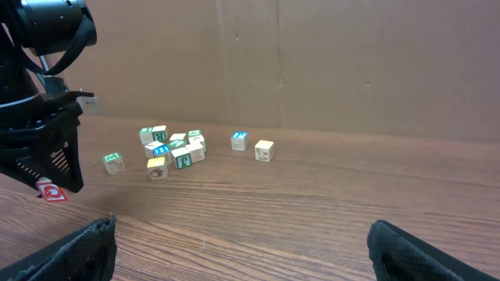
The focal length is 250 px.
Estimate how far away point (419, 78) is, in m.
0.500
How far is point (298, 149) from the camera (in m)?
0.539
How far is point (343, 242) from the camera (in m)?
0.312
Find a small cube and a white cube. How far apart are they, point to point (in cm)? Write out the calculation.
Small cube: pixel (264, 147), depth ≈ 49.2 cm
White cube: pixel (157, 163), depth ≈ 46.6 cm
Offset in the image plane ≈ 20.1 cm
Depth offset = 49.2 − 46.6 = 2.6 cm
Total distance = √(offset in the image plane² + depth offset²) = √(20.1² + 2.6²) = 20.3 cm
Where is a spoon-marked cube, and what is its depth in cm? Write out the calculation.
Pixel: (181, 154)
Opposite edges: (179, 148), (184, 167)
Span in pixels = √((184 − 179)² + (167 − 148)²) = 20 px
Physical span ≈ 3.9 cm
Distance from the camera = focal length × physical span ÷ span in pixels = 250 × 3.9 ÷ 20 = 48.8 cm
